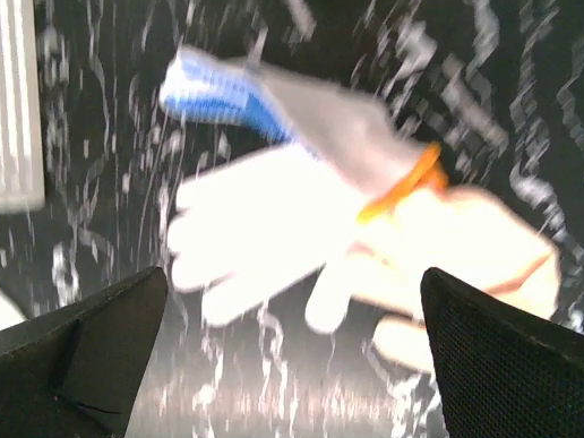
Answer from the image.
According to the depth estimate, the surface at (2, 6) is 14 inches from the camera.
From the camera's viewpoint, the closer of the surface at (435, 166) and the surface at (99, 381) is the surface at (99, 381).
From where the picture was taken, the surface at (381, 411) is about 13 inches away.
